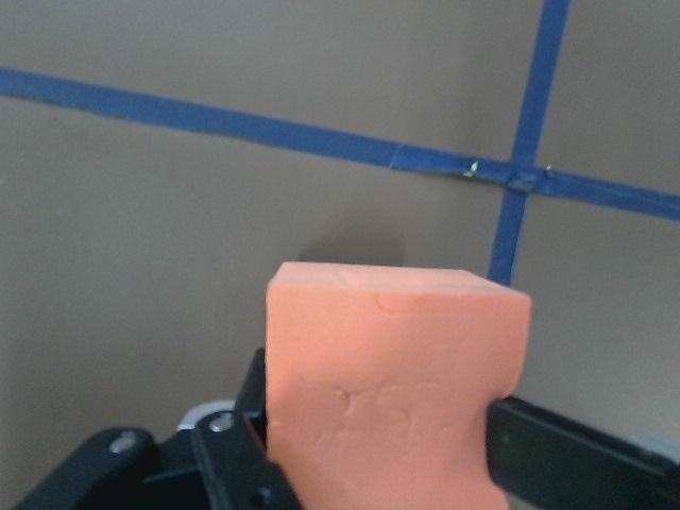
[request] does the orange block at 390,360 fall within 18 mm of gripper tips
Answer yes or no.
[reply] no
